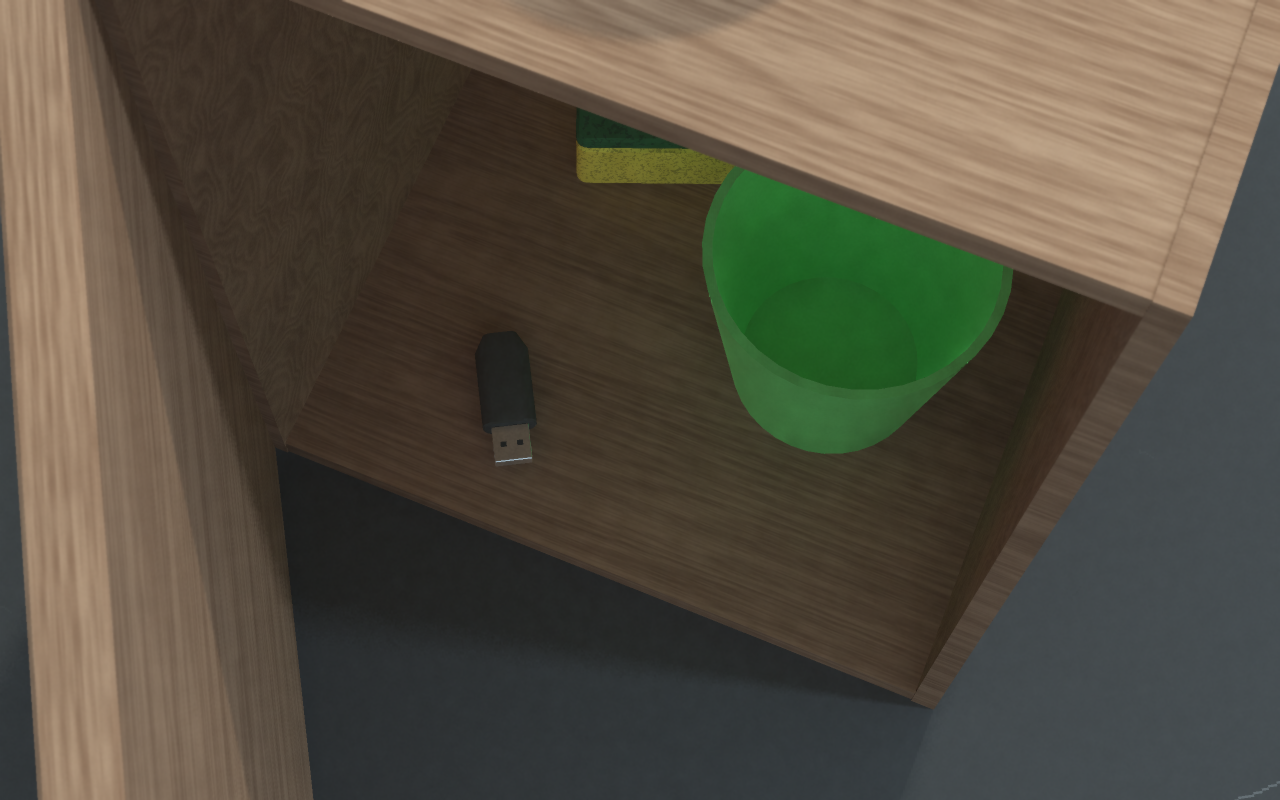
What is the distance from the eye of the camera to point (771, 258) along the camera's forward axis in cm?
69.2

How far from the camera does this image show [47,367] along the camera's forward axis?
0.376m

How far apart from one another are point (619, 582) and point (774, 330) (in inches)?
3.84

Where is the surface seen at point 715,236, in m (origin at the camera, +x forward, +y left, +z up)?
(0.633, -0.022, 0.048)

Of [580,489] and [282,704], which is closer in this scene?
[282,704]

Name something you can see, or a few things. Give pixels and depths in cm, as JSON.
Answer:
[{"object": "cup", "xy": [838, 312], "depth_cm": 70.9}]

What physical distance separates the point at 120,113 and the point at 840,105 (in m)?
0.158

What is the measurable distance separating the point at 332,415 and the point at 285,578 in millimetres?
59

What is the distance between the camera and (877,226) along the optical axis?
2.244 feet

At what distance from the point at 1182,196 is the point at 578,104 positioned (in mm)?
112

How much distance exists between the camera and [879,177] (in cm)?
39.3

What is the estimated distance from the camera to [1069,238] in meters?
0.389

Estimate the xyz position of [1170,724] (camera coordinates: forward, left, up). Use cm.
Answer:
(67.3, -16.6, -10.1)

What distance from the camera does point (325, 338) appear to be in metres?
0.692

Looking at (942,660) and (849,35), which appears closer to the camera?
(849,35)

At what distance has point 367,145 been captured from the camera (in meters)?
0.657

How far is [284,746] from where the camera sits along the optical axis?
597 mm

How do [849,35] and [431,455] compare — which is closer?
[849,35]
